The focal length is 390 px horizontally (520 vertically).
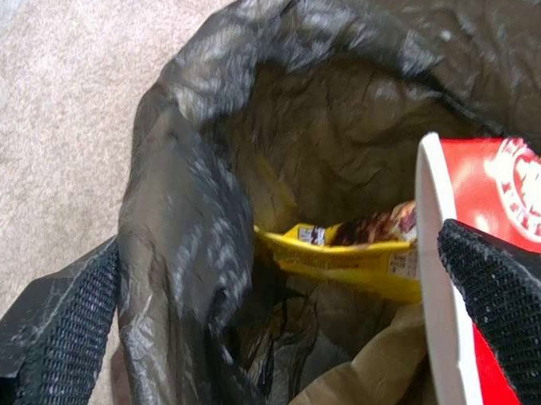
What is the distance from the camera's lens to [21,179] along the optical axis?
466 millimetres

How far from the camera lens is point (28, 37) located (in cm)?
57.4

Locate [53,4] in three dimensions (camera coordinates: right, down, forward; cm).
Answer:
(-35.0, -24.0, 60.6)

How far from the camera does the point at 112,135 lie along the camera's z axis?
495mm

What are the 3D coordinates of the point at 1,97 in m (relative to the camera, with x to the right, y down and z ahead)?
(-0.378, -0.111, 0.523)

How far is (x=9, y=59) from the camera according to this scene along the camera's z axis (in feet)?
1.820

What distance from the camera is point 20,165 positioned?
1.560ft

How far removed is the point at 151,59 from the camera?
0.552 metres

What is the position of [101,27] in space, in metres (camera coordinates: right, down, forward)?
(-0.260, -0.202, 0.582)

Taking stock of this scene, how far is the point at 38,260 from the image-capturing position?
424 millimetres

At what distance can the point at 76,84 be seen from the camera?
0.533m

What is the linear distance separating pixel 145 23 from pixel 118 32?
0.042 metres

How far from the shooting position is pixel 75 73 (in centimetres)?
54.2
